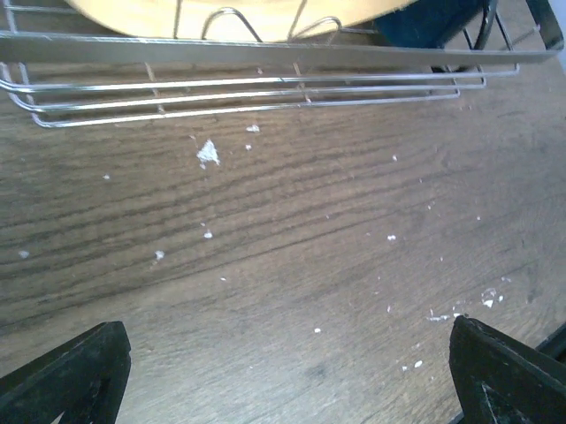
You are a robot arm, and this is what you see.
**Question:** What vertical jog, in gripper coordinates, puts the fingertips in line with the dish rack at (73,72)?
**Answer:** up 6.2 centimetres

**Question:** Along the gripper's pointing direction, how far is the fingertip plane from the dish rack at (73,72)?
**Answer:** 16.1 centimetres

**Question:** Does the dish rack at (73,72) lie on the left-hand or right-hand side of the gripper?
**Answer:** left

